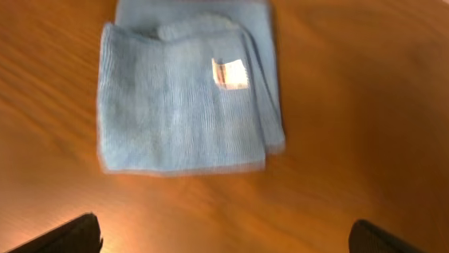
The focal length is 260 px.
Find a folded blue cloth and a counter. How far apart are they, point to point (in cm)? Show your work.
Folded blue cloth: at (182, 112), depth ≈ 24.7 cm
Counter: at (353, 120), depth ≈ 27.0 cm
Offset in the image plane ≈ 17.6 cm
Depth offset = 27.0 − 24.7 = 2.3 cm
Distance = √(offset in the image plane² + depth offset²) = √(17.6² + 2.3²) = 17.7 cm
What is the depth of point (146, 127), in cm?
24.0
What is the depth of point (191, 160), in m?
0.245
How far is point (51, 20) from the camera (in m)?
0.261
